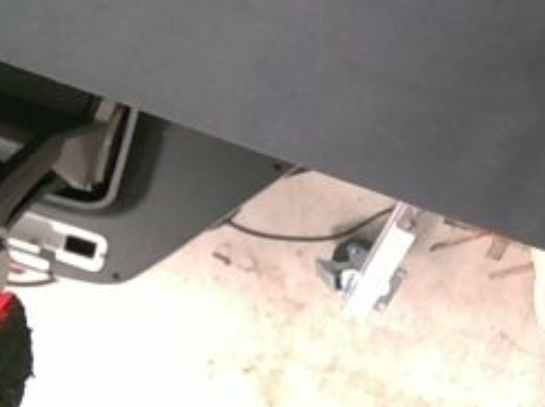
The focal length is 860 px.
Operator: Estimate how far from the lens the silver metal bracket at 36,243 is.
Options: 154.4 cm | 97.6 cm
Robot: 97.6 cm
